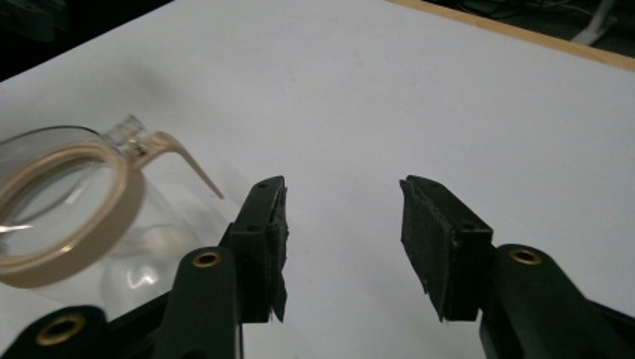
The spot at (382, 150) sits 0.27 m from the camera.
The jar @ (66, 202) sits 0.17 m from the camera.
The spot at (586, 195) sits 0.22 m from the camera.
